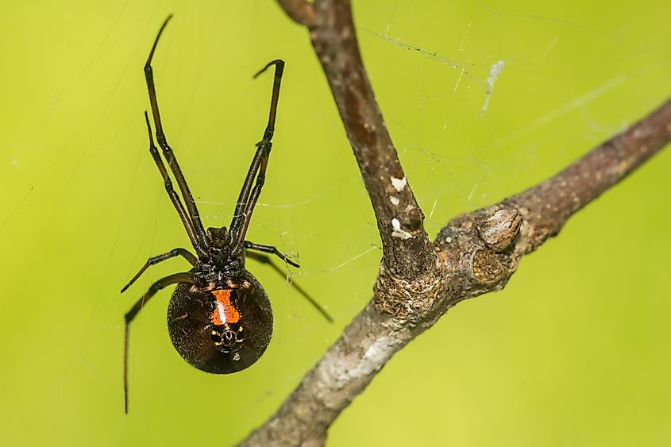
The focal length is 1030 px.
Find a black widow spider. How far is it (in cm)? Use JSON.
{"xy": [217, 272], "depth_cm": 8.6}
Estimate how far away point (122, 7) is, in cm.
9.8
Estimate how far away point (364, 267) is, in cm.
9.9
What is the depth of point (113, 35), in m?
0.097
